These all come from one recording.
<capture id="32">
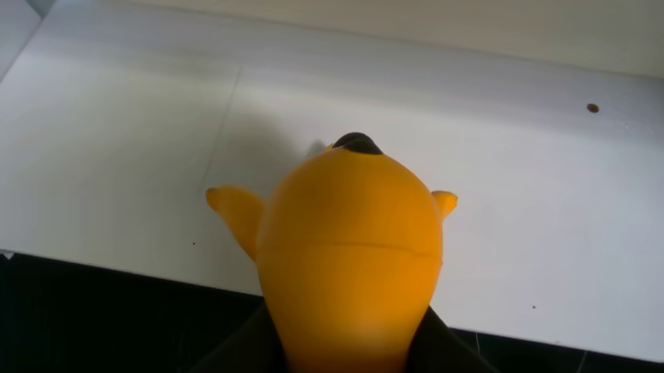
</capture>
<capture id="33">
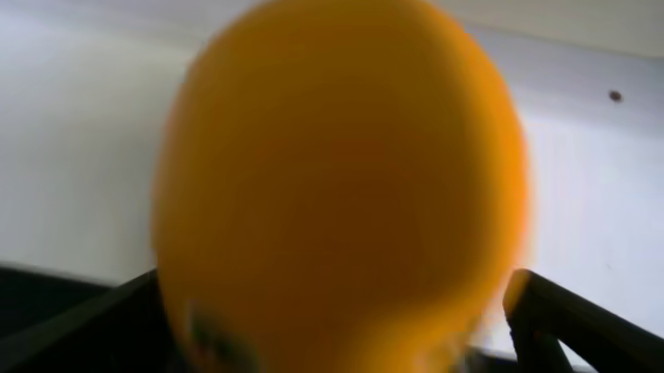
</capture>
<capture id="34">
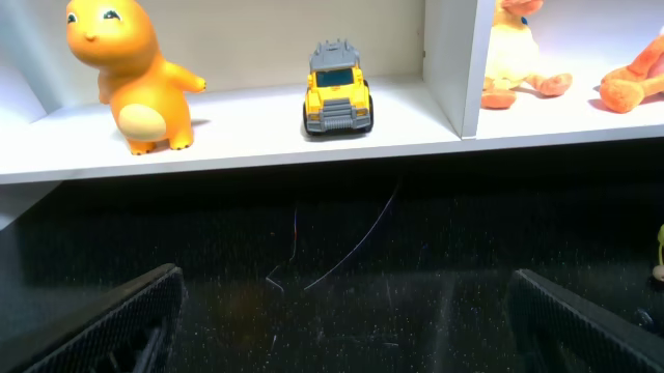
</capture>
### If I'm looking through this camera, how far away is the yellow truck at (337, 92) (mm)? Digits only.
294

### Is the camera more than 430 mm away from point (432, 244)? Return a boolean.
False

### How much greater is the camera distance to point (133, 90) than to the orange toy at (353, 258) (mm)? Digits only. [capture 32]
164

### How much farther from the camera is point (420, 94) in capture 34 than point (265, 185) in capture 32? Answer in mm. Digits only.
179

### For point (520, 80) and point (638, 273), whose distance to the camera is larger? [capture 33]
point (520, 80)

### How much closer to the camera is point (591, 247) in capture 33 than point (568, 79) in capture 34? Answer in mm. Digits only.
161

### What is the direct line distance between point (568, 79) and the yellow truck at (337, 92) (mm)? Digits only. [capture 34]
236

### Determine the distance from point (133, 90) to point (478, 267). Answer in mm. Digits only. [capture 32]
249

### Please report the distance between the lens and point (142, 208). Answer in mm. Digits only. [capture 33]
165

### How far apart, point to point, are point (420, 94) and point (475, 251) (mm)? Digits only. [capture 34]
183

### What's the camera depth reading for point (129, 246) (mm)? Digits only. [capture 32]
188

